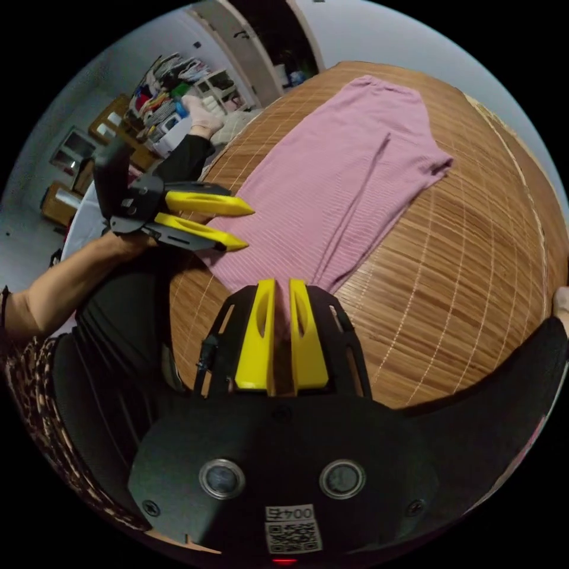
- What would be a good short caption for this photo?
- Folding clothes with hand-held grippers
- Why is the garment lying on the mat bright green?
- It isn't green; the garment on the mat is pink.
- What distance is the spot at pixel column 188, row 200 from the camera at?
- 19.6 centimeters
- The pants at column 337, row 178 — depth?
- 20.4 centimeters
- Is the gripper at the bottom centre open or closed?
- It is slightly open, with a narrow gap between its two fingers.
